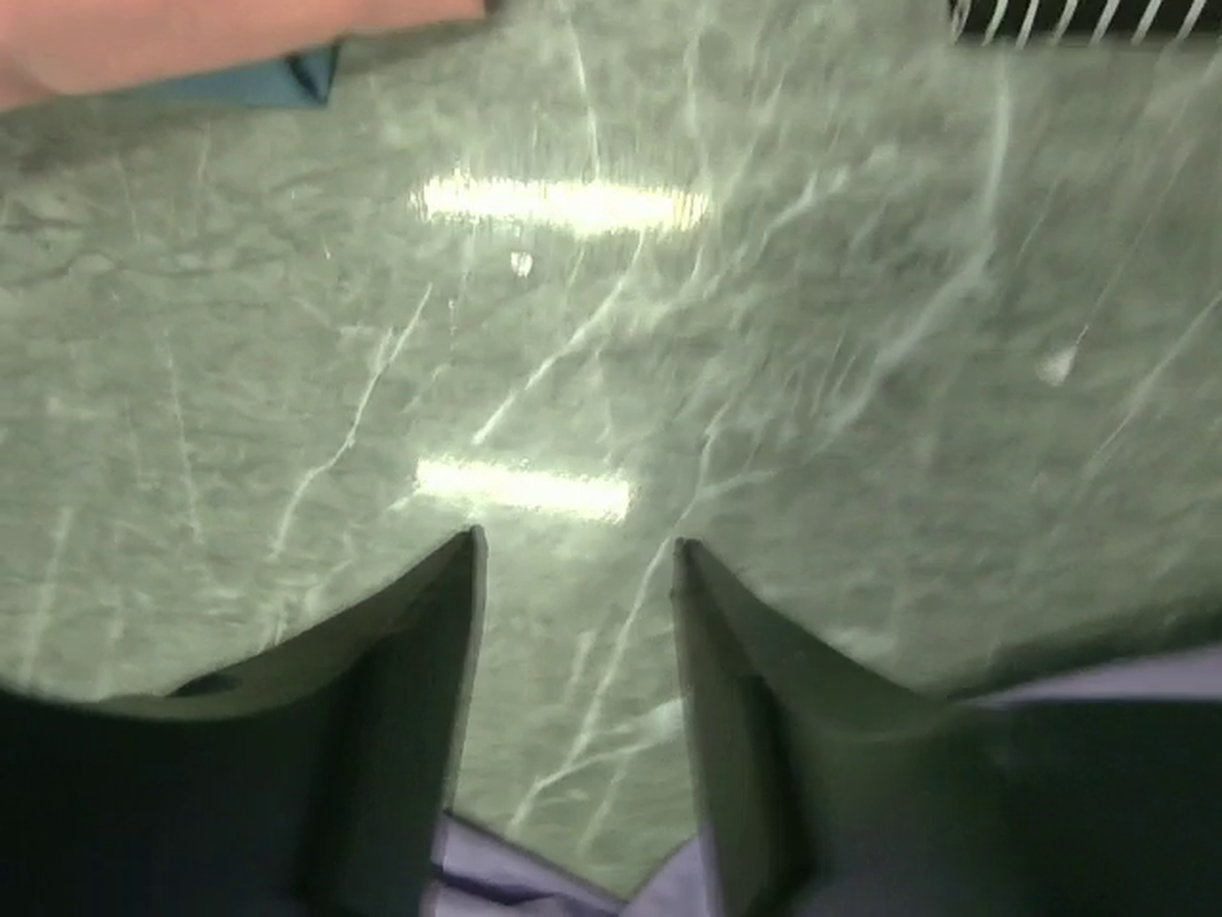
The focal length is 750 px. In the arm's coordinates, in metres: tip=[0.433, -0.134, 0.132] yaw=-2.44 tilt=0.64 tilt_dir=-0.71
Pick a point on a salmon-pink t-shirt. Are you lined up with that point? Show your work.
Salmon-pink t-shirt: at (62, 46)
Spot straight below the gripper: (634, 431)
Error right in the picture: about -0.149 m
Error up in the picture: about 0.112 m
Picture right, in the arm's axes = (cos(yaw), sin(yaw)) = (cos(-2.44), sin(-2.44)) = (-0.764, -0.645)
Picture up, in the arm's axes = (-sin(yaw), cos(yaw)) = (0.645, -0.764)
Move = error right * picture right + error up * picture up = -0.149 * (-0.764, -0.645) + 0.112 * (0.645, -0.764) = (0.186, 0.011) m
New position = tip + move = (0.433, -0.134) + (0.186, 0.011) = (0.619, -0.123) m
Distance to move = sqrt(0.186^2 + 0.011^2) = 0.186 m
Lined up (within 0.02 m)? 0.186 >= 0.02, so no
